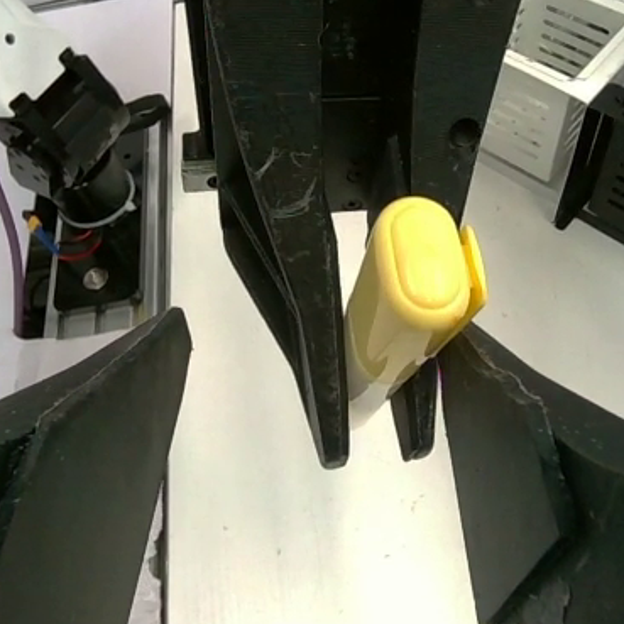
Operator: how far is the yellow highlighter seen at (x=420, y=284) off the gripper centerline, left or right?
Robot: The horizontal offset in the image from the tool tip to the yellow highlighter seen at (x=420, y=284) is 1.9 cm right.
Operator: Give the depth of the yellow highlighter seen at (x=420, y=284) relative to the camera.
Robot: The z-distance from the camera to the yellow highlighter seen at (x=420, y=284) is 10.2 cm.
